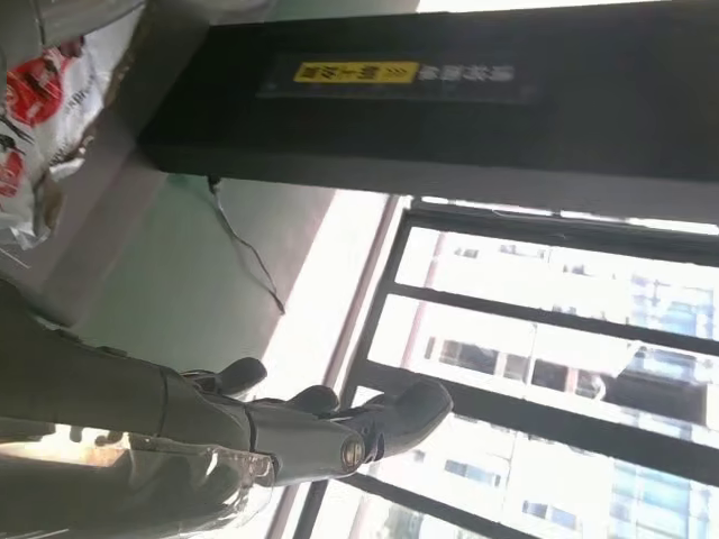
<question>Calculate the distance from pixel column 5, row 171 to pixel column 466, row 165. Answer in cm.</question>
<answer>roughly 23.9 cm</answer>
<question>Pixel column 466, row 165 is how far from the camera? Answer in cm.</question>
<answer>roughly 28.1 cm</answer>
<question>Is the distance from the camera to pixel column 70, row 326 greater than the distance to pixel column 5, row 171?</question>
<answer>yes</answer>
